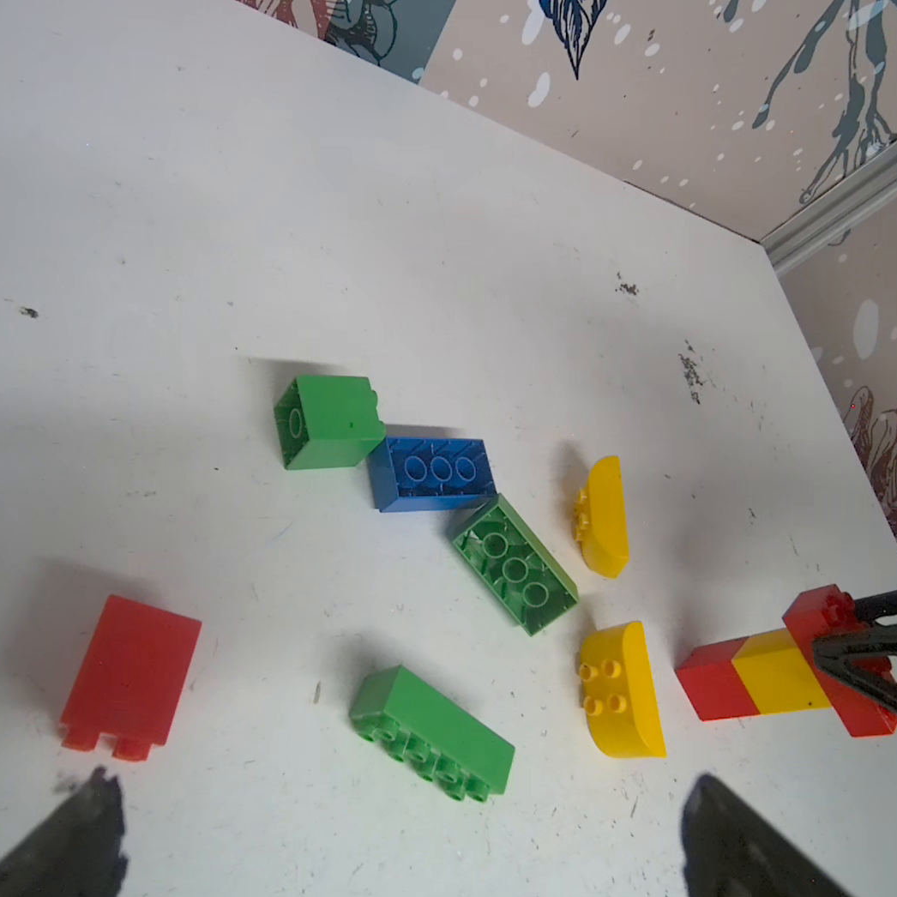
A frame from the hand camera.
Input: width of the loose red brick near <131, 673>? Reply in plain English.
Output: Probably around 3.1 centimeters.
